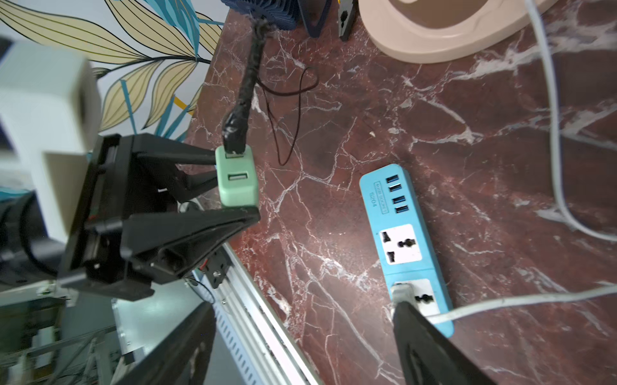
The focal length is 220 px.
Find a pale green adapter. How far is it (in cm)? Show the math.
Pixel: (236, 174)
Opposite edges: (217, 178), (256, 174)
Size in the image = √((256 - 217)² + (178 - 174)²) = 39 px
True size ≈ 2.5 cm
Depth = focal length · true size / size in the image = 220 · 2.5 / 39 = 14.1 cm
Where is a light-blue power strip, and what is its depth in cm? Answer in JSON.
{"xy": [406, 252], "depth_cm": 21.9}
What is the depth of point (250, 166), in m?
0.151
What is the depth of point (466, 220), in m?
0.216
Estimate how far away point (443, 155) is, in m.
0.232
